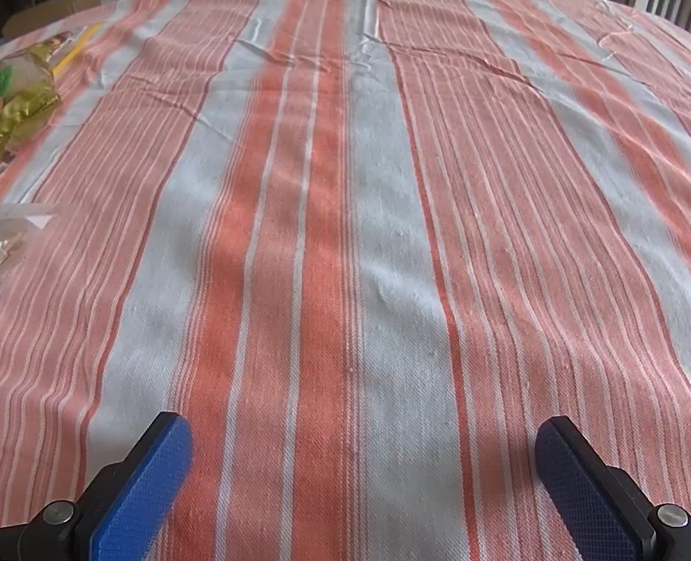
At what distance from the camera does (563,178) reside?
0.176 m

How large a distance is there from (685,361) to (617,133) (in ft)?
0.451

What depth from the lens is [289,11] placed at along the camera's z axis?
319 millimetres

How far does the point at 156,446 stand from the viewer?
0.091 m

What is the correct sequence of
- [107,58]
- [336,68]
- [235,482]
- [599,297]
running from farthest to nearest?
[107,58], [336,68], [599,297], [235,482]

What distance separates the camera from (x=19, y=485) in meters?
0.100

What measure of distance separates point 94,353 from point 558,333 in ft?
0.484

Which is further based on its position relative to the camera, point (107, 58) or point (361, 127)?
point (107, 58)

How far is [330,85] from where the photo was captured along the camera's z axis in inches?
8.96

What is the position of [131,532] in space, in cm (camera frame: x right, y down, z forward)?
(-4.3, 4.9, 7.1)

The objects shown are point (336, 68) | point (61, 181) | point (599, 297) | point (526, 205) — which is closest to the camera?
point (599, 297)

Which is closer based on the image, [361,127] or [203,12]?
[361,127]

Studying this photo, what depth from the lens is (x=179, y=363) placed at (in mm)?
127

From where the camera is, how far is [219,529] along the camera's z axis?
97 mm

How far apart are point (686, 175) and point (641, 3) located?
6.973 feet

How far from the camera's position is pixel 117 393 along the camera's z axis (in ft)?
0.395

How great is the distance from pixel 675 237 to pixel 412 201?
0.115 metres

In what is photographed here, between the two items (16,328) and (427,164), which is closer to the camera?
(16,328)

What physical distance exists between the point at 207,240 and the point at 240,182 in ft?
0.110

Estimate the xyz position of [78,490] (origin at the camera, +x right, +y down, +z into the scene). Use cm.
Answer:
(-7.6, 5.8, 10.1)

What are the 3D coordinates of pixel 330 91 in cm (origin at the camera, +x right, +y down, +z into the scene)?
(-0.8, -10.0, 22.3)

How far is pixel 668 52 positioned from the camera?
0.303m

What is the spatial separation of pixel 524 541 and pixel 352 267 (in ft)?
0.322
